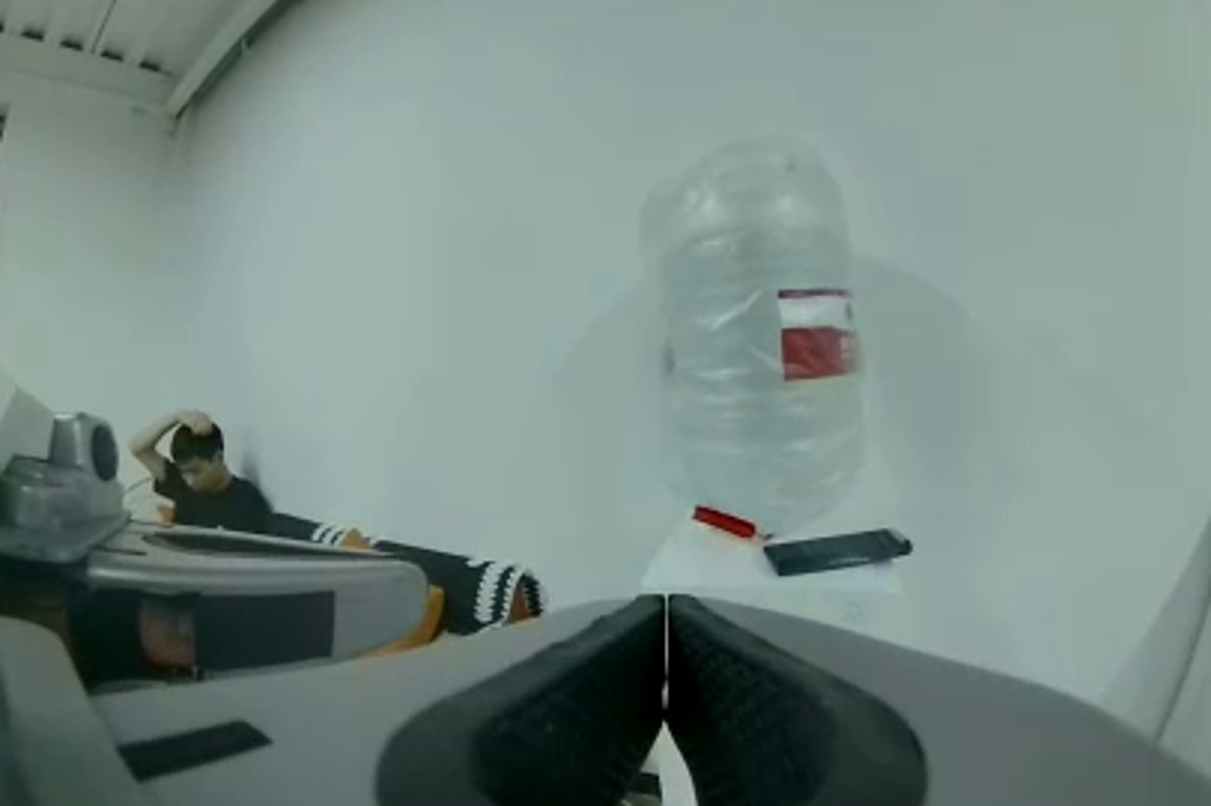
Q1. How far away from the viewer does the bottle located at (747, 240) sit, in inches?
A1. It's roughly 19.4 in from the lens.

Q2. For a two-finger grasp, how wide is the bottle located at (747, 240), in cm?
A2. 22.4 cm wide.

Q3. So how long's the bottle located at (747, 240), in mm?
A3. Probably 460 mm.

